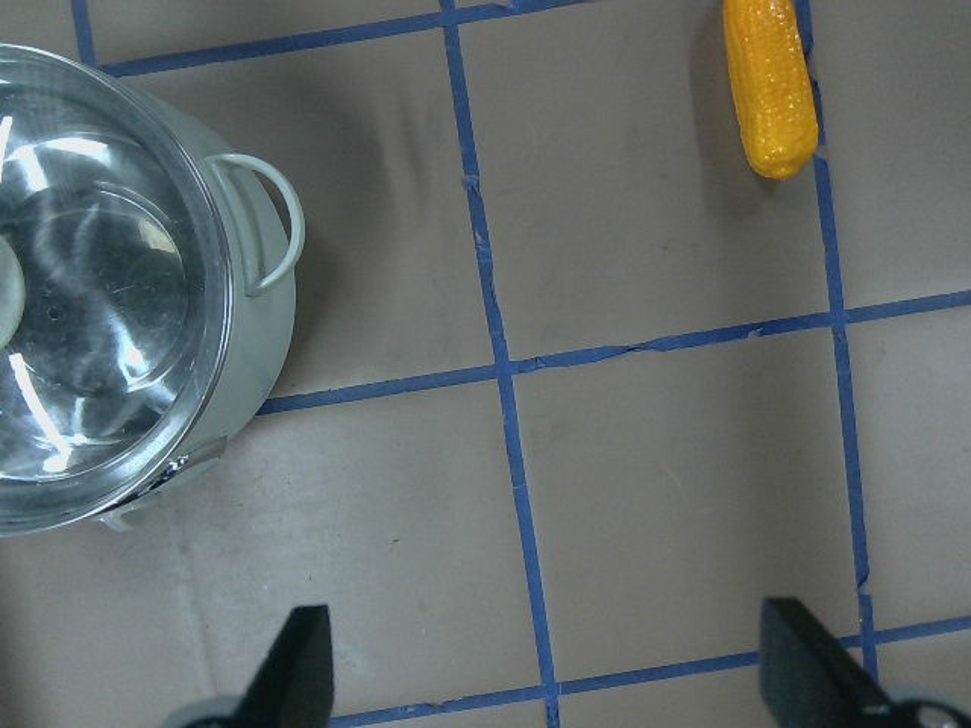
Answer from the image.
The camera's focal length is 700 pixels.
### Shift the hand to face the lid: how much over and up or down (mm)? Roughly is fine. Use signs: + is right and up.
[-247, 110]

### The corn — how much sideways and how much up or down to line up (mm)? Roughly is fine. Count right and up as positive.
[160, 218]

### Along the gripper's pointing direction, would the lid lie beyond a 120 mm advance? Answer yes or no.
yes

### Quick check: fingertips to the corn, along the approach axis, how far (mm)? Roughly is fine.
295

